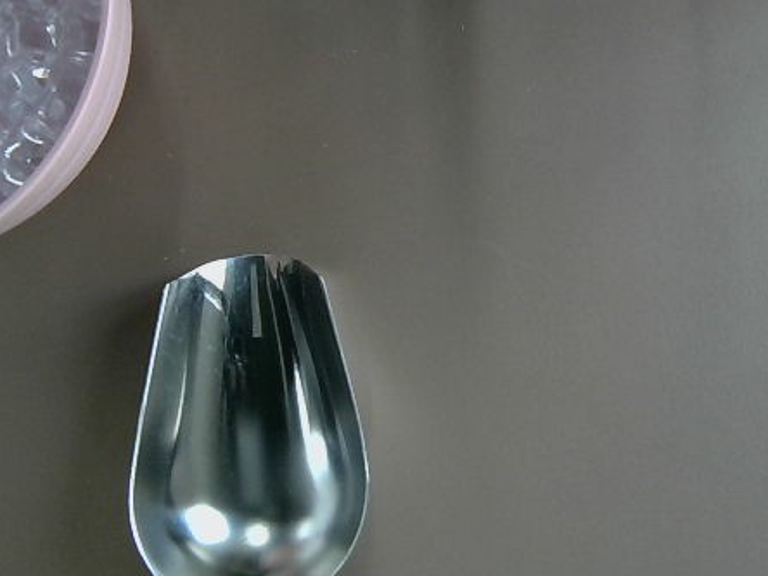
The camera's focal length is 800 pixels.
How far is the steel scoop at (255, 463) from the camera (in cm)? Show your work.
Actual size ≈ 9.6 cm
Endpoints: (132, 463), (367, 463)
Apparent size = 367 - 132 = 235 px
Distance from the camera = focal length * actual size / apparent size = 800 * 9.6 / 235 = 32.7 cm
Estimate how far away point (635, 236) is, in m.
0.36
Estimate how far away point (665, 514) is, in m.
0.35
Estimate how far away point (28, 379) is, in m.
0.36
